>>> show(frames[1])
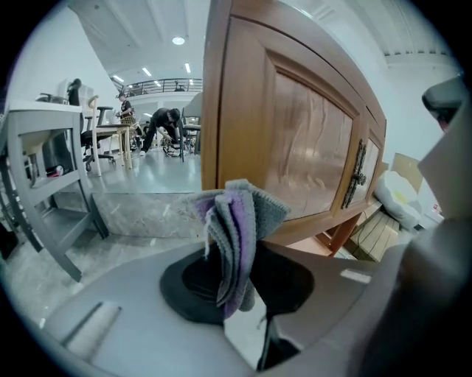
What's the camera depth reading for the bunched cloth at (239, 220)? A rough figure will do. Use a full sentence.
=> In camera coordinates, the bunched cloth at (239, 220) has a depth of 3 inches.
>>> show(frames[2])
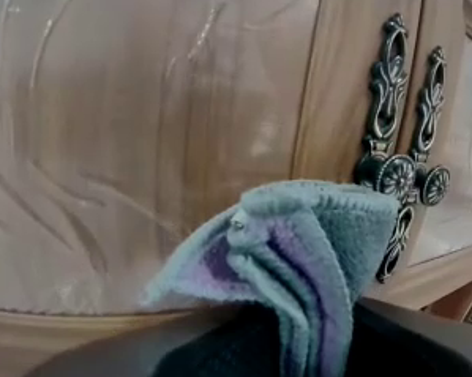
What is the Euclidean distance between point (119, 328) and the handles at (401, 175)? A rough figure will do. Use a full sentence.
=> The real-world distance between point (119, 328) and the handles at (401, 175) is approximately 6 inches.
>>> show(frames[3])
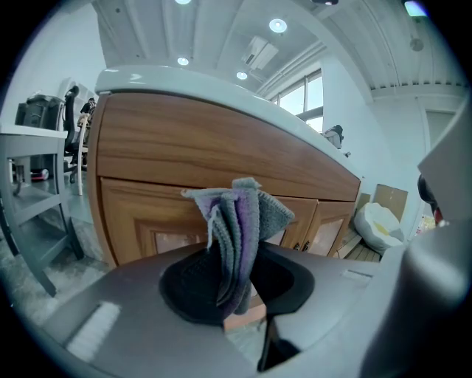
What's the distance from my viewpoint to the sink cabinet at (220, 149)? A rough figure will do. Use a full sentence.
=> In this image, the depth of the sink cabinet at (220, 149) is roughly 4 inches.
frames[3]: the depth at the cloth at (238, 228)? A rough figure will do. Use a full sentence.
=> The estimated depth of the cloth at (238, 228) from the camera is 3 inches.
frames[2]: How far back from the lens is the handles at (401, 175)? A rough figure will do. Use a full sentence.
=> Measured from the camera, the handles at (401, 175) is 3 inches away.
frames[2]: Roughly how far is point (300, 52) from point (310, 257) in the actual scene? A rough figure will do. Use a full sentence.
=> The Euclidean distance from point (300, 52) to point (310, 257) measures 3 inches.
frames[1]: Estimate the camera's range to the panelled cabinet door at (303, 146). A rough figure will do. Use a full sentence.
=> Along the camera's viewing axis, the panelled cabinet door at (303, 146) is 5 inches out.
